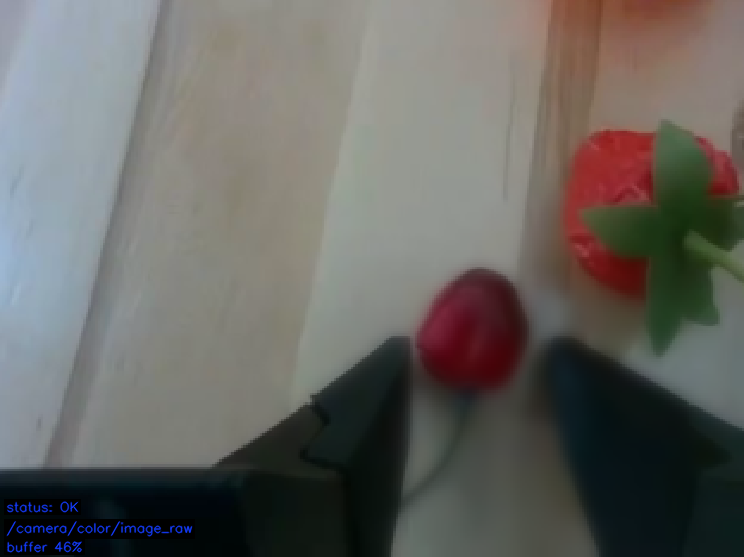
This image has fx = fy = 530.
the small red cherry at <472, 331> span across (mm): 23
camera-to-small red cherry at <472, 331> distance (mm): 101
